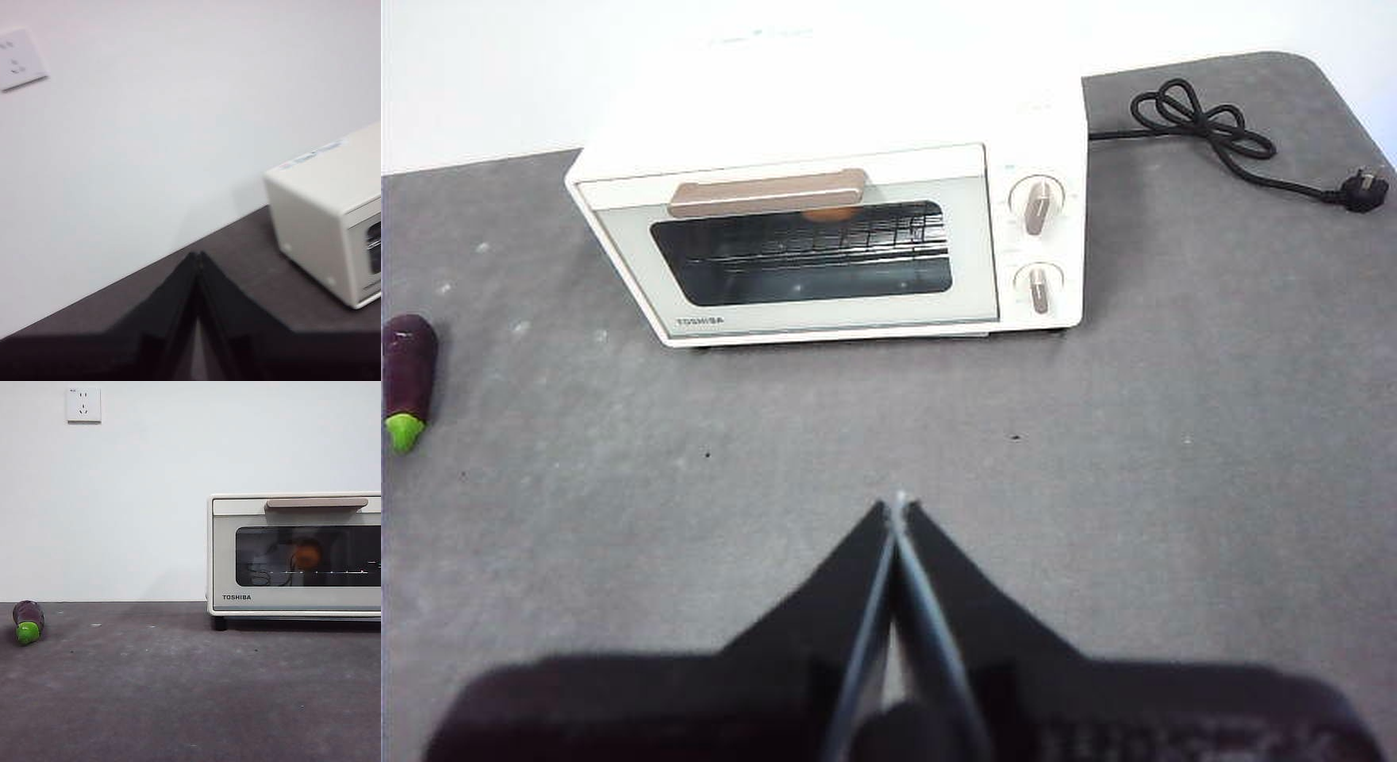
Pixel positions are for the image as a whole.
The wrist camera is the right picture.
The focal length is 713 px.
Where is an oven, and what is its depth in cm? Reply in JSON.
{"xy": [843, 176], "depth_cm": 47.0}
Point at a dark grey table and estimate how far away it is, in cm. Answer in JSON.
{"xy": [1175, 446], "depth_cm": 51.7}
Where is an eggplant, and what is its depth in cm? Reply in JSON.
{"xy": [409, 373], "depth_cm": 64.9}
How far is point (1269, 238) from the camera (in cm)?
64.1
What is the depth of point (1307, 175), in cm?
68.8
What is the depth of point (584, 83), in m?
0.88
